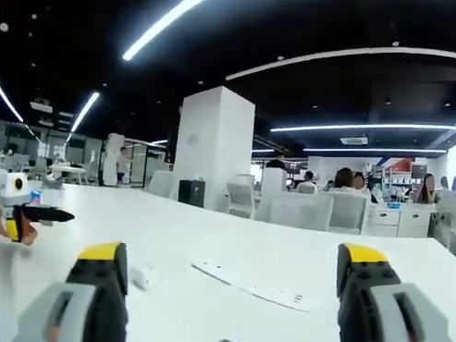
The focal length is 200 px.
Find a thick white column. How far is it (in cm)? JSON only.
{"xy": [215, 133], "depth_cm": 310.3}
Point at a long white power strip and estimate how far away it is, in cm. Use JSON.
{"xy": [296, 300], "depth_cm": 27.6}
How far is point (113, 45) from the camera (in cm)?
231.3
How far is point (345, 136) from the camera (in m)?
5.097
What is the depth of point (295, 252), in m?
0.543
